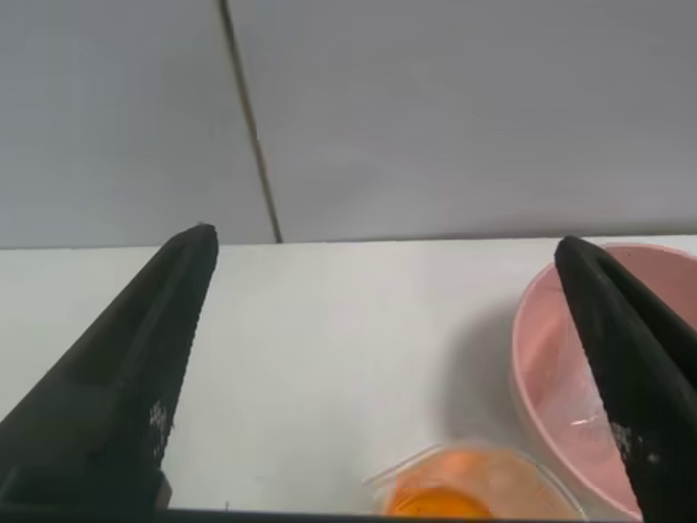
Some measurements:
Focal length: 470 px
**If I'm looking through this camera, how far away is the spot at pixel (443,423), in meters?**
The camera is 0.285 m from the spot at pixel (443,423).

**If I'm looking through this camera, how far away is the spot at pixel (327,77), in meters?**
The camera is 0.241 m from the spot at pixel (327,77).

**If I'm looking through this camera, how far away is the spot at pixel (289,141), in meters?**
The camera is 0.277 m from the spot at pixel (289,141).

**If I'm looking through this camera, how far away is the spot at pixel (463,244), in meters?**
The camera is 0.358 m from the spot at pixel (463,244).

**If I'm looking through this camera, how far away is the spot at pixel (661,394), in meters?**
The camera is 0.080 m from the spot at pixel (661,394).

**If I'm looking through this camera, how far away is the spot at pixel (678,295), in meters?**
The camera is 0.273 m from the spot at pixel (678,295).

